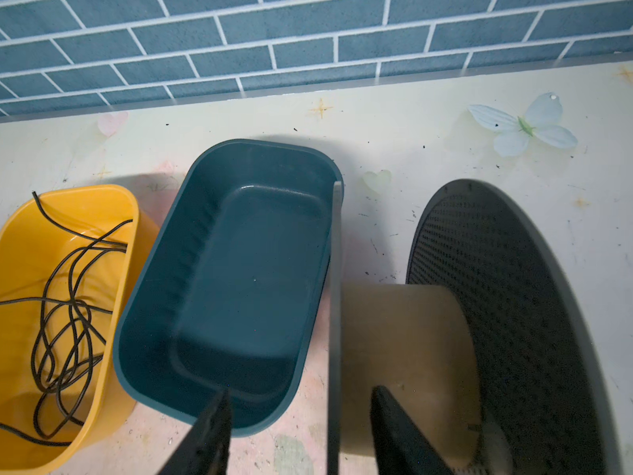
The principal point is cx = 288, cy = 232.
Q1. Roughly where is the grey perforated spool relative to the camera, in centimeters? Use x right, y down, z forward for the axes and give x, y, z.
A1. 7.9, 0.1, 11.6

